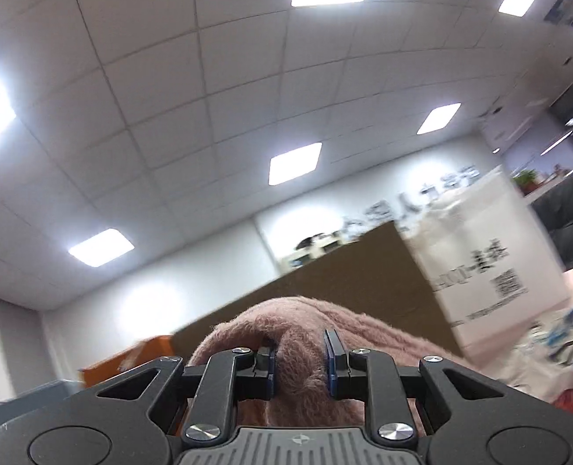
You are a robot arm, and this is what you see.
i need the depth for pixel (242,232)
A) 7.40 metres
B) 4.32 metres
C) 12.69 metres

B)

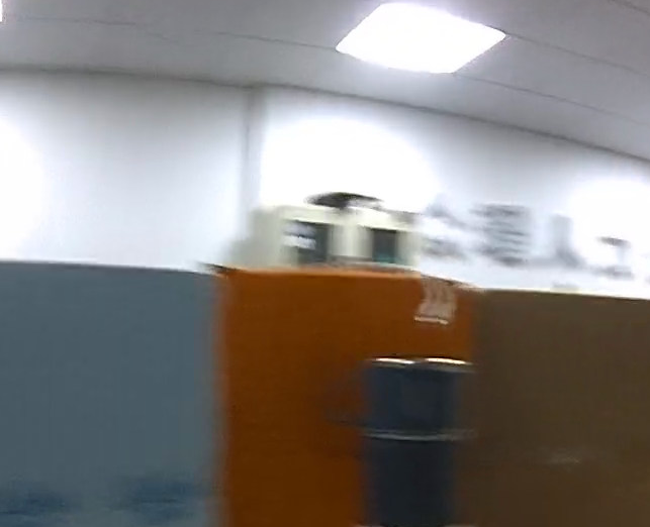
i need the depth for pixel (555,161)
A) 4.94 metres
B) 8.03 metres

A)

